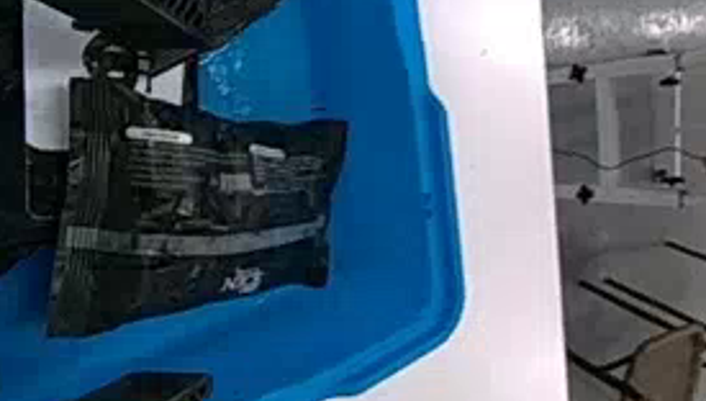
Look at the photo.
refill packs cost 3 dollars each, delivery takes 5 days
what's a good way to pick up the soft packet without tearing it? grip it gently, don't yank
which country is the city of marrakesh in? morocco
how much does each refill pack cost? 3 dollars
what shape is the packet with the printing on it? roughly rectangular
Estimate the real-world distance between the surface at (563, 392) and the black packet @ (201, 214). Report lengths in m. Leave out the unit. 0.40
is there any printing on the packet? yes, there is
